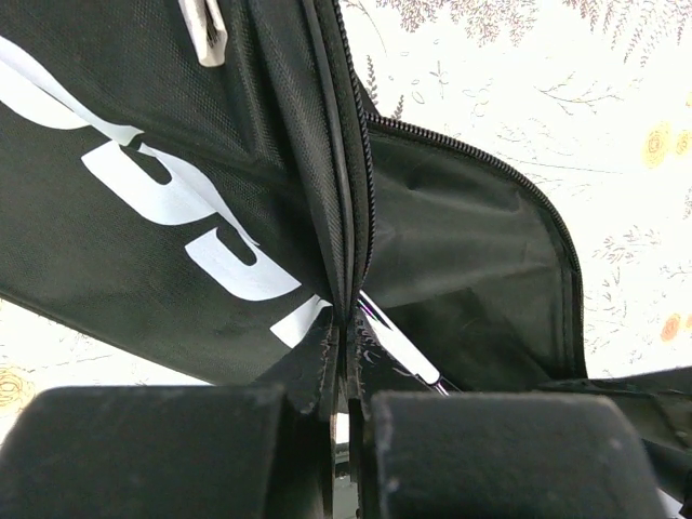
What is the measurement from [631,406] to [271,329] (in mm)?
167

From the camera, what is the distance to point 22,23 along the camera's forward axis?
139 mm

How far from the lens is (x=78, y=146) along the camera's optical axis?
0.525 ft

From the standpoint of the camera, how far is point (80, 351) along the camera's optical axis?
18.9 centimetres

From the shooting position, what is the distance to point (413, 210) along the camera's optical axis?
0.211m

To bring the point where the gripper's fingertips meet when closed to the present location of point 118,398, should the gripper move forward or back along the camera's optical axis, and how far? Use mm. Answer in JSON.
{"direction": "back", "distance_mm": 115}

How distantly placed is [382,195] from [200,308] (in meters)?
0.101

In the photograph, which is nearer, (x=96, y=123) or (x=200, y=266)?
(x=96, y=123)

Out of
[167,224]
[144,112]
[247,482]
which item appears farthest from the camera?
[167,224]

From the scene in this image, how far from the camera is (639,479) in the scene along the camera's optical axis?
30 mm

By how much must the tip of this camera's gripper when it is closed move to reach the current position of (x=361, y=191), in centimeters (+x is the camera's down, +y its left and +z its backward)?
(-4.0, -0.6, 2.5)

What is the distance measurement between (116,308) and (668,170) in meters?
0.436

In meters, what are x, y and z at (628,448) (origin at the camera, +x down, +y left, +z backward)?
(0.014, -0.021, -0.032)

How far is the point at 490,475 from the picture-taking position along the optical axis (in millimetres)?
30

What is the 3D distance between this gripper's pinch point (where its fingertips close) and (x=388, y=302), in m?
0.082

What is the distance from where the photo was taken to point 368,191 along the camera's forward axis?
0.126 metres

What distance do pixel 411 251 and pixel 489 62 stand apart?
0.126 metres

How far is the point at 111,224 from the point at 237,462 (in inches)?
6.76

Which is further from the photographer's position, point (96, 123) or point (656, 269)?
point (656, 269)

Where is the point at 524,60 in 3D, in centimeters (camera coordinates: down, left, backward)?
(-12.6, -11.0, -25.8)

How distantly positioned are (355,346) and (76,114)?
0.138m

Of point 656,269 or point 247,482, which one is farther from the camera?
point 656,269

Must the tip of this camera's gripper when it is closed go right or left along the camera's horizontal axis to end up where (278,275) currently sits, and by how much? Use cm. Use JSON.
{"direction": "left", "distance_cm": 3.0}

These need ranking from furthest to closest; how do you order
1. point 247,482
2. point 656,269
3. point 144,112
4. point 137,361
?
point 656,269 → point 137,361 → point 144,112 → point 247,482

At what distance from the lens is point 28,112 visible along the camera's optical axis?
5.94 inches

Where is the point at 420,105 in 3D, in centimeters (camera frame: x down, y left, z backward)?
(-8.8, -4.0, -23.4)

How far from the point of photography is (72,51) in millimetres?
144
